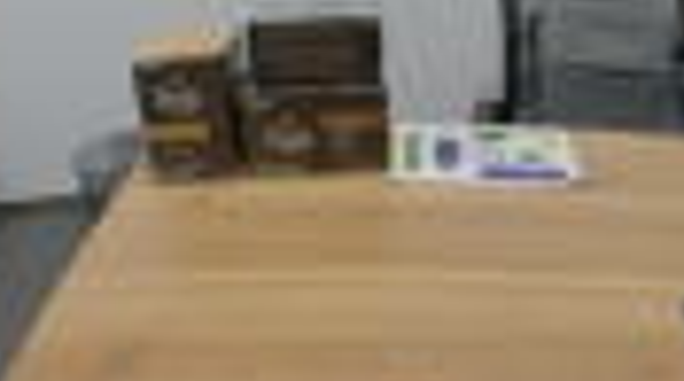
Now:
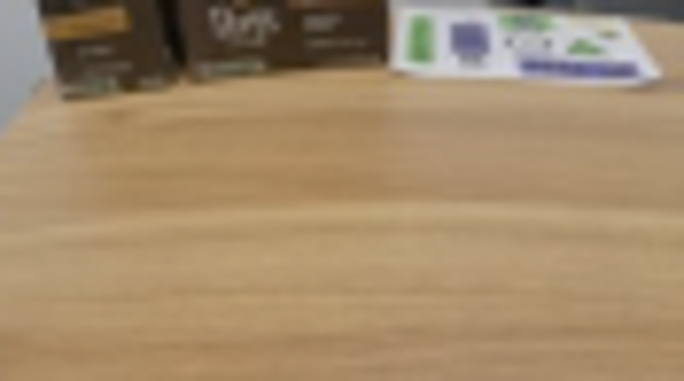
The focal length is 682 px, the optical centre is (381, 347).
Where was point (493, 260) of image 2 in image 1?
[447, 302]
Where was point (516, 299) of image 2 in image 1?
[459, 324]
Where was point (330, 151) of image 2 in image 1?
[348, 233]
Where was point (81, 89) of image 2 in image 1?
[169, 177]
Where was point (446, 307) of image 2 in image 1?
[417, 328]
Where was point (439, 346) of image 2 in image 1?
[411, 349]
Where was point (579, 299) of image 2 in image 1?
[497, 325]
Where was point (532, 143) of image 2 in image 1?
[481, 229]
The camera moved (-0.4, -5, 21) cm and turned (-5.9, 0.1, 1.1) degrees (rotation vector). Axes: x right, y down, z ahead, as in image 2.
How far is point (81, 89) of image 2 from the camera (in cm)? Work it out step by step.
Match in image 1: (169, 177)
Lens distortion: too large to triangulate
Depth by eye ≈ 45.6 cm
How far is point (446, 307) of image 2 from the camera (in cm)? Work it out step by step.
Match in image 1: (417, 328)
Lens distortion: small
Corrected for the turn = (417, 328) rotated by (5.9, -0.1, -1.1) degrees = (415, 257)
Disparity in y = 257 - 307 = -50 px
Pixels from centre = 257 - 347 = -90 px
Depth = (focal length * move down - pixels from centre * move ahead) / disparity = (682 * (-5) - (-90) * 21) / (-50) = (-3410 - (-1890)) / (-50) = -1520 / (-50) = 30.4 cm
